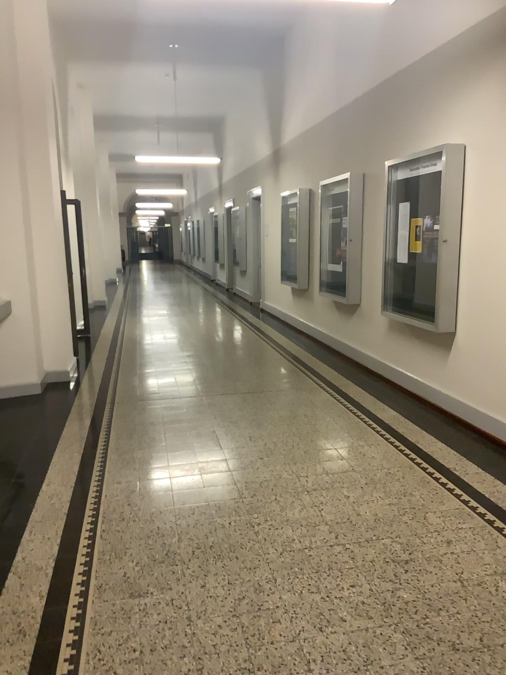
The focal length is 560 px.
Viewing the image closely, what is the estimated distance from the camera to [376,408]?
489 centimetres

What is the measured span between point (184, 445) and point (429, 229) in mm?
2743

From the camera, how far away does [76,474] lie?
3666 millimetres

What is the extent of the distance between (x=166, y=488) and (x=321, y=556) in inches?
45.3

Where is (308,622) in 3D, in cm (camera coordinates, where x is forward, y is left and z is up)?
(225, -23, -117)

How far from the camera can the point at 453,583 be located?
8.16 feet

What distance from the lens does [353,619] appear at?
7.43ft

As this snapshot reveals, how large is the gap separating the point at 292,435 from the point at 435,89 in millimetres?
3033

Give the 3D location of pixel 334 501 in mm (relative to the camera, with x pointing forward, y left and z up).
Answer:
(3260, -480, -990)

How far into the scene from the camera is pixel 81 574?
8.48 feet

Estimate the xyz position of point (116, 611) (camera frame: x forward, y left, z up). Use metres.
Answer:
(2.32, 0.56, -1.16)

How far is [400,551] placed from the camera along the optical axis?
108 inches

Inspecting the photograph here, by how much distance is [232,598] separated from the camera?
2.39 m

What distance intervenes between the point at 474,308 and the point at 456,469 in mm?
1380

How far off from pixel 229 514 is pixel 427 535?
3.44 feet

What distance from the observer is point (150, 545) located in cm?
281

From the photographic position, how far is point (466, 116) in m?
4.27

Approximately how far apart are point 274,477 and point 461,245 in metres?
2.37
